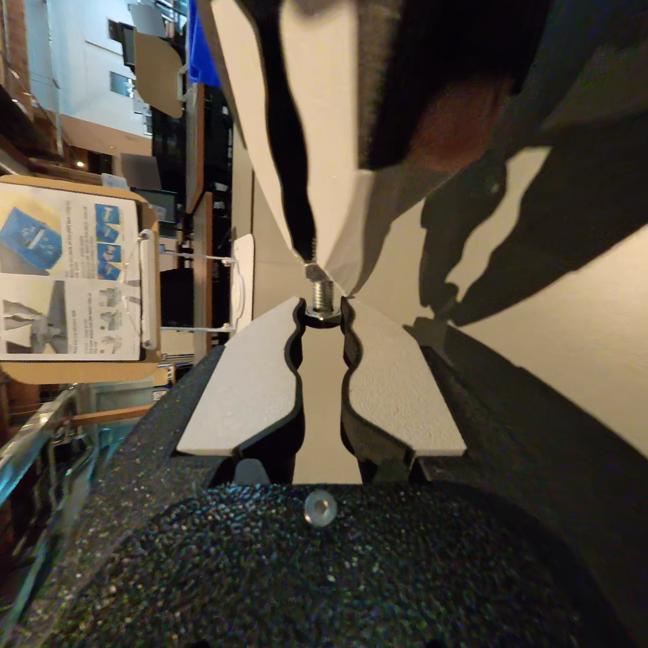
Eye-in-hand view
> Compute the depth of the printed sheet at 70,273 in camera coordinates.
Roughly 457 millimetres
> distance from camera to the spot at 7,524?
Roughly 4140 millimetres
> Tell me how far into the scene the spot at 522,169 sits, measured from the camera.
Roughly 117 millimetres
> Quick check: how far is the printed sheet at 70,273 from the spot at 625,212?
Roughly 644 millimetres
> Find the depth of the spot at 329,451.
Roughly 258 millimetres
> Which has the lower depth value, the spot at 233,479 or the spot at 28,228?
The spot at 233,479
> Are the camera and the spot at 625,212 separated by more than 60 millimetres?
Yes
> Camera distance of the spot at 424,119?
Roughly 66 millimetres
